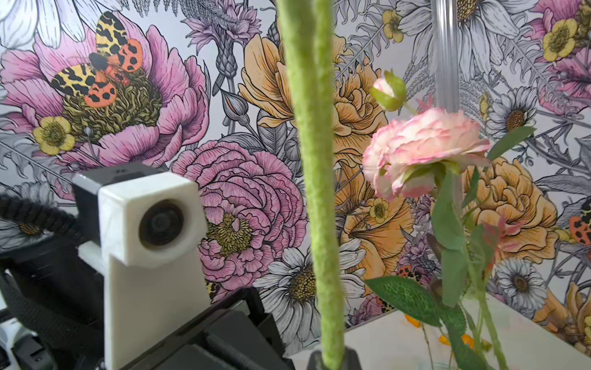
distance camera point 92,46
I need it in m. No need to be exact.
about 0.58 m
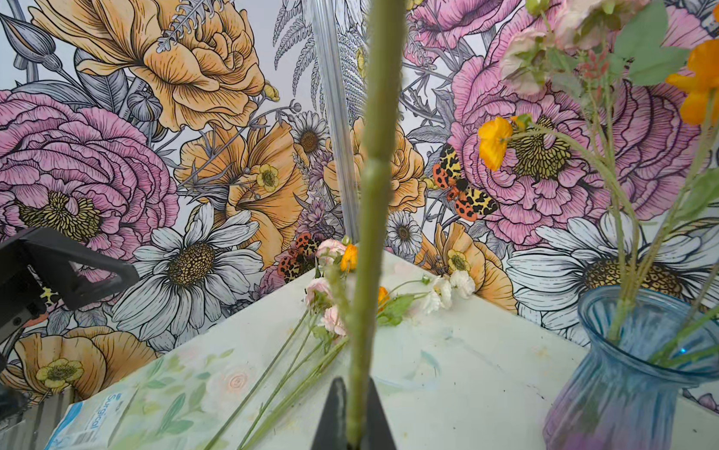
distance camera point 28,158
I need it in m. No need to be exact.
about 0.45 m
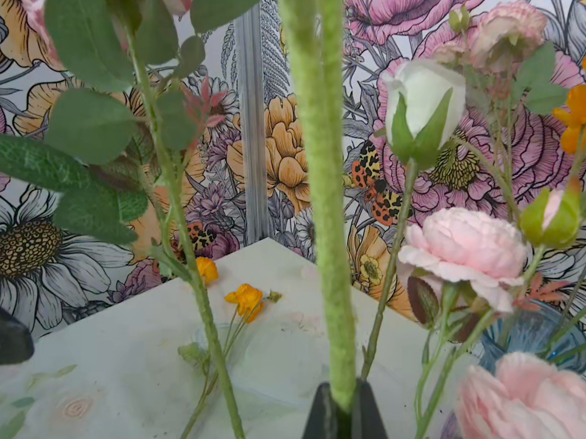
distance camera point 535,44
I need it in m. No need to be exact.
about 0.32 m
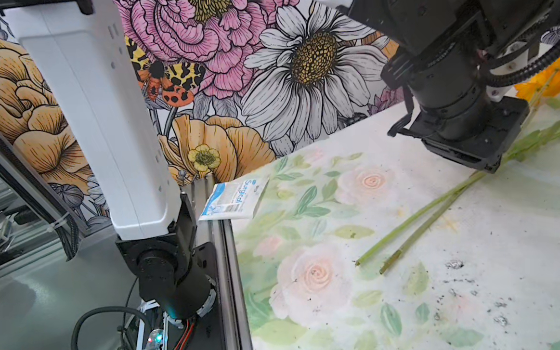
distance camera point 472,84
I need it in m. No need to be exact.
about 0.28 m
